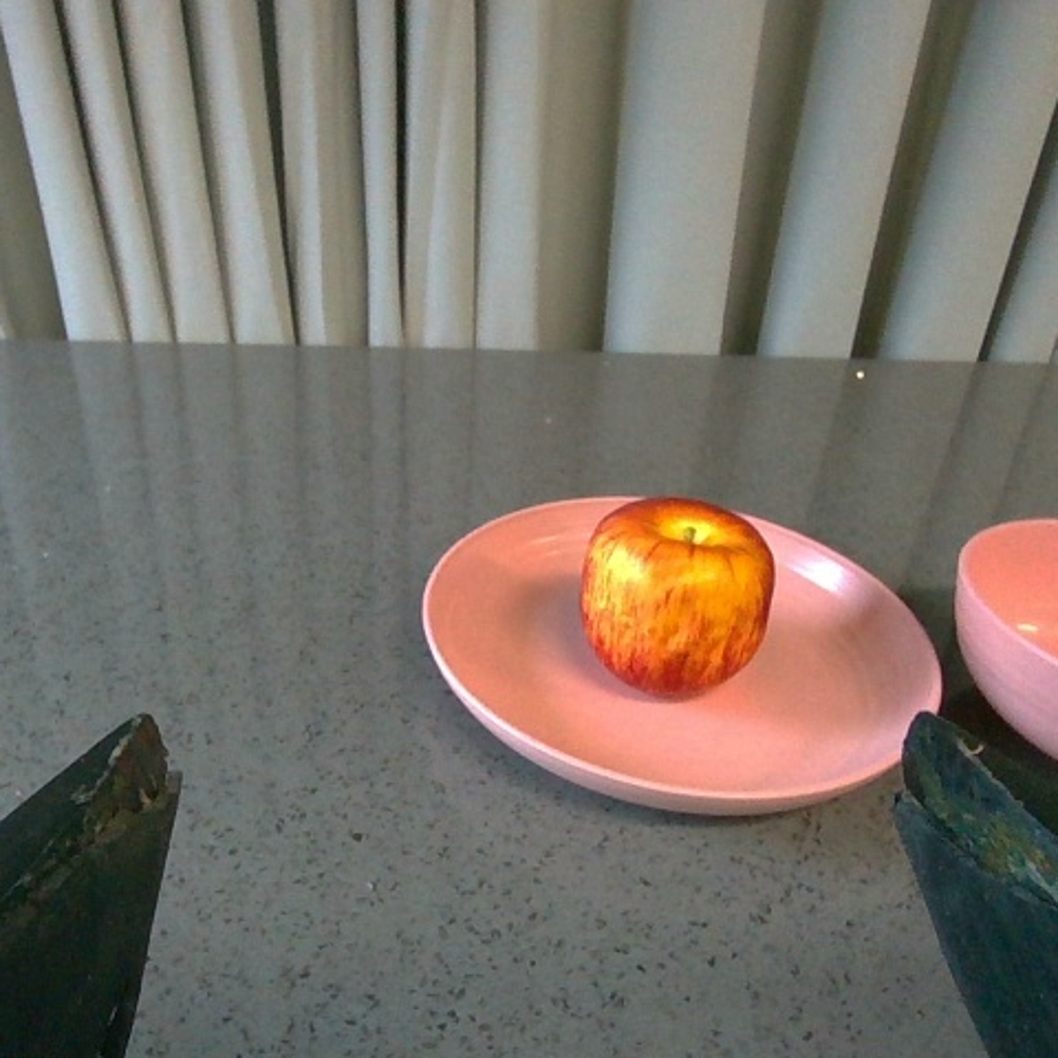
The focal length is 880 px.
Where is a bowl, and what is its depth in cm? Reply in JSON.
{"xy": [1050, 589], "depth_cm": 36.0}
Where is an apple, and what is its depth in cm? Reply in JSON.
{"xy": [677, 571], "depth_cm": 30.1}
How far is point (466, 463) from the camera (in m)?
0.536
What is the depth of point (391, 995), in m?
0.231
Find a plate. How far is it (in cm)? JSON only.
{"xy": [805, 726], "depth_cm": 32.1}
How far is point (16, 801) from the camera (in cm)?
29.0
